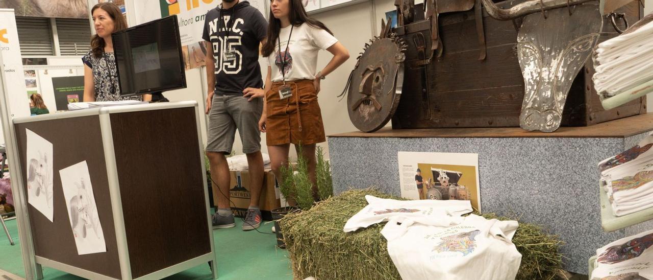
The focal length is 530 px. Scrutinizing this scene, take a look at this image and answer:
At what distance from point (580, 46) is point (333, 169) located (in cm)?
127

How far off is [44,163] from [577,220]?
2379 mm

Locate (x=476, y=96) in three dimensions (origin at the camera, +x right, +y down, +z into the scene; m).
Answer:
(0.63, -0.18, 2.24)

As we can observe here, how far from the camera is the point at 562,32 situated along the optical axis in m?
1.88

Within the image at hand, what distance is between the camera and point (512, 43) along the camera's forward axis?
2.08 metres

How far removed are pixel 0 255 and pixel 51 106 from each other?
3805 mm

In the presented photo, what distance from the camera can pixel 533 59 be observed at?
1.95 m

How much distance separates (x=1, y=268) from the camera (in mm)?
3188

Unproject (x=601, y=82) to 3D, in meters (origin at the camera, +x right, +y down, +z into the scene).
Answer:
(0.48, -0.10, 0.92)

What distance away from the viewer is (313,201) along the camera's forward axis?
271 cm

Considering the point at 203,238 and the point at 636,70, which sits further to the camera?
the point at 203,238

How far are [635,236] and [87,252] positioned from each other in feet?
7.27

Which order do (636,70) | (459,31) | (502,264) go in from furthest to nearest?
(459,31) > (502,264) > (636,70)

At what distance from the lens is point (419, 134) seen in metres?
2.23

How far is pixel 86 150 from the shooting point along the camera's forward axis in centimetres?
230

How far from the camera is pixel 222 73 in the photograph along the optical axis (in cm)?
338

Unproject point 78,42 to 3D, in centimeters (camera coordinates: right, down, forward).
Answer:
(-454, -178, 970)

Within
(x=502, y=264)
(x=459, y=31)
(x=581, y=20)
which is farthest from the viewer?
(x=459, y=31)

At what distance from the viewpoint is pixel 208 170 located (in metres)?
4.31

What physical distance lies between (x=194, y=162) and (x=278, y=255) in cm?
69

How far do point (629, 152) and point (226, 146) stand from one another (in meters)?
2.76

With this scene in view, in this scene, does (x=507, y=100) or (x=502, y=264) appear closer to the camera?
(x=502, y=264)

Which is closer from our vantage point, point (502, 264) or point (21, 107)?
point (502, 264)
